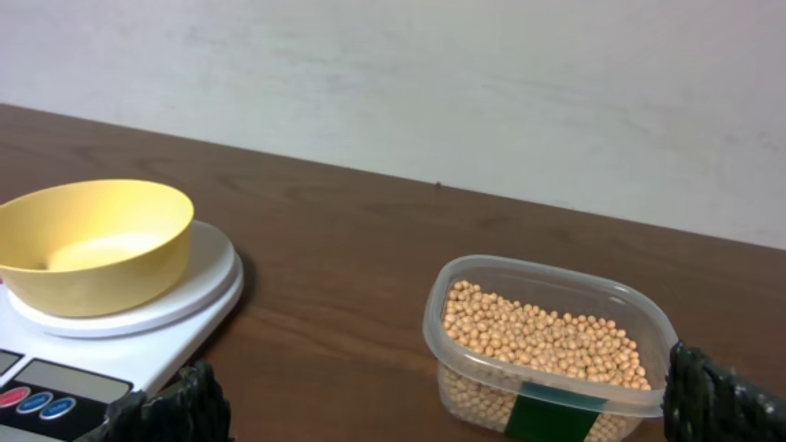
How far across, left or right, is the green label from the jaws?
Right by 7.0 cm
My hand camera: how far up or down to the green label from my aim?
Down by 13.6 cm
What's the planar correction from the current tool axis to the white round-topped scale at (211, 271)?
Left by 16.8 cm, down by 8.6 cm
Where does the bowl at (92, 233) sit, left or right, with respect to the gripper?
Left
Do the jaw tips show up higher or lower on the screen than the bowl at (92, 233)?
Lower
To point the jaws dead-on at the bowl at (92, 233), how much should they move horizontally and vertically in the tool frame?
Left by 25.5 cm, down by 5.7 cm
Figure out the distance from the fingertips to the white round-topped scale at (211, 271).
29.0 cm
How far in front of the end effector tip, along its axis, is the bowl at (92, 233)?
22.7 cm
